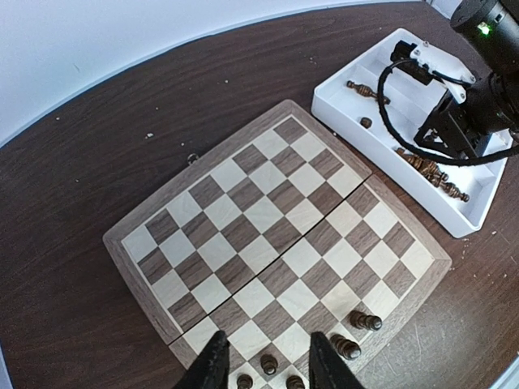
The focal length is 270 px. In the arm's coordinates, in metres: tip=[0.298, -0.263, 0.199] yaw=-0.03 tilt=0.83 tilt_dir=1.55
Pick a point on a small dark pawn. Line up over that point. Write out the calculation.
Small dark pawn: pixel (366, 322)
Going straight down, the gripper lands at: (270, 325)
Gap right in the image: about 0.082 m
Gap up in the image: about 0.000 m
Image right, in the arm's axes = (cos(yaw), sin(yaw)) = (cos(-0.03), sin(-0.03)) = (1.000, -0.030)
Image up, in the arm's axes = (-sin(yaw), cos(yaw)) = (0.030, 1.000)
Move = gap right * image right + gap up * image up = 0.082 * (1.000, -0.030) + 0.000 * (0.030, 1.000) = (0.082, -0.002) m
Goal = tip + move = (0.298, -0.263) + (0.082, -0.002) = (0.380, -0.265) m
Length of the move = sqrt(0.082^2 + (-0.002)^2) = 0.082 m
Already lined up (within 0.02 m)? 0.082 >= 0.02, so no
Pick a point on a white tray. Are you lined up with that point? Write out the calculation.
White tray: pixel (350, 104)
Going straight down, the gripper lands at: (270, 325)
Gap right in the image: about 0.114 m
Gap up in the image: about 0.282 m
Image right, in the arm's axes = (cos(yaw), sin(yaw)) = (cos(-0.03), sin(-0.03)) = (1.000, -0.030)
Image up, in the arm's axes = (-sin(yaw), cos(yaw)) = (0.030, 1.000)
Move = gap right * image right + gap up * image up = 0.114 * (1.000, -0.030) + 0.282 * (0.030, 1.000) = (0.122, 0.279) m
Goal = tip + move = (0.298, -0.263) + (0.122, 0.279) = (0.420, 0.016) m
Length of the move = sqrt(0.122^2 + 0.279^2) = 0.305 m
Lined up (within 0.02 m)? 0.305 >= 0.02, so no
